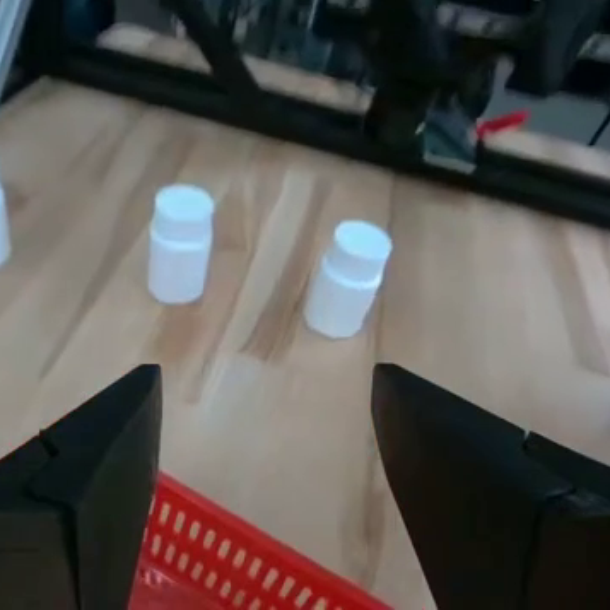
- the white bottle at pixel 346,282 offset from gripper (L/R): Right 6 centimeters
- gap fingertips the round cap at pixel 183,200: 24 centimeters
- the basket at pixel 214,564 left or right of hand: Left
- depth of the white bottle at pixel 346,282: 34 centimeters
- the basket at pixel 214,564 forward offset from fingertips along the tool axis: 8 centimeters
